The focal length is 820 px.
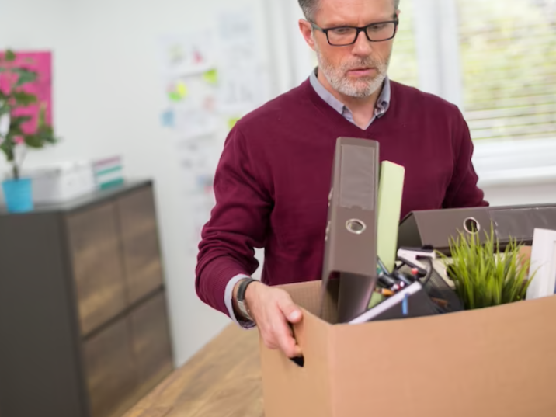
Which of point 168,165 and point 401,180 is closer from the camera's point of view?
point 401,180

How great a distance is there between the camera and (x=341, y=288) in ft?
3.29

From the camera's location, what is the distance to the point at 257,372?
1781mm

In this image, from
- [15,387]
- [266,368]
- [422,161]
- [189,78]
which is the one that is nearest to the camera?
[266,368]

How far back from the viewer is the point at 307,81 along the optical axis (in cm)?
174

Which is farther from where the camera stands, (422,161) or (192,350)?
(192,350)

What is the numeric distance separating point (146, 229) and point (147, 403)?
2.34m

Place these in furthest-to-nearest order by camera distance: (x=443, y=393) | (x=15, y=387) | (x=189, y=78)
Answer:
(x=189, y=78)
(x=15, y=387)
(x=443, y=393)

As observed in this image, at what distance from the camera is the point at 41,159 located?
380 centimetres

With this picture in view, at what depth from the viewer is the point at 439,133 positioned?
1.72 m

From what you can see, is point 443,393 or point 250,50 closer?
point 443,393

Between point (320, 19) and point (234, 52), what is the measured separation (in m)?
2.41

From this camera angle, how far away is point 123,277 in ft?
12.0

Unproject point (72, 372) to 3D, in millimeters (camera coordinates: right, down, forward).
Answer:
(-828, 660, 3292)

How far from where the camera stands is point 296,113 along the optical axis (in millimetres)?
1693

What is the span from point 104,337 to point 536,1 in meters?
2.40

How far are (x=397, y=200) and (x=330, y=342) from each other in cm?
25

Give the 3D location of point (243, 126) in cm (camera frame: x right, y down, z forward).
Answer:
(-7, -17, 168)

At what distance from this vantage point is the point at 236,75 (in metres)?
3.94

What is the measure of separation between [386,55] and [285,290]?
2.21 feet

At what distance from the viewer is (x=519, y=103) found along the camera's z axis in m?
3.73

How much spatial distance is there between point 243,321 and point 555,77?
9.37 ft

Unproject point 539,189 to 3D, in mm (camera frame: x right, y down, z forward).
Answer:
(1168, -87, 3645)
